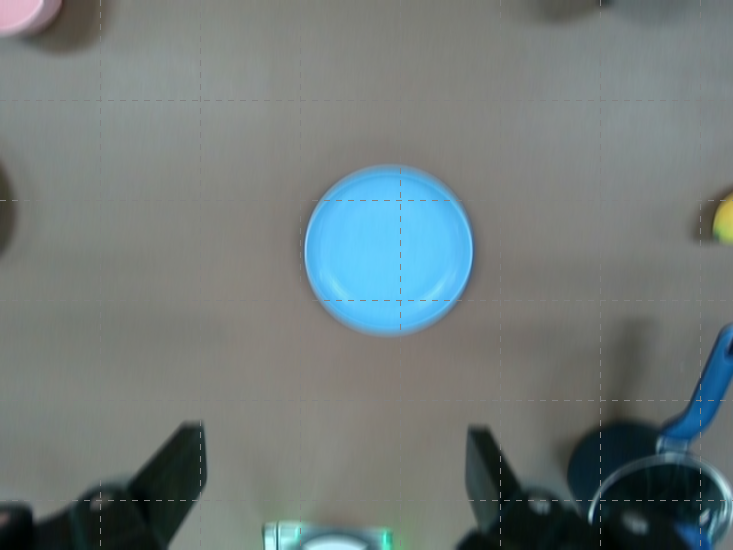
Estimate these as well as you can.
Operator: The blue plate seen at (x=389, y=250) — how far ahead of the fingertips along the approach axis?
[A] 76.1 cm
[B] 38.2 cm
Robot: B
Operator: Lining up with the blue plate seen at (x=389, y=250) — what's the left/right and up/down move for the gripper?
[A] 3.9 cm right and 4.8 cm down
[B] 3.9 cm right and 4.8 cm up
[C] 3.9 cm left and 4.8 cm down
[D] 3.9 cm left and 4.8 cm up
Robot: B
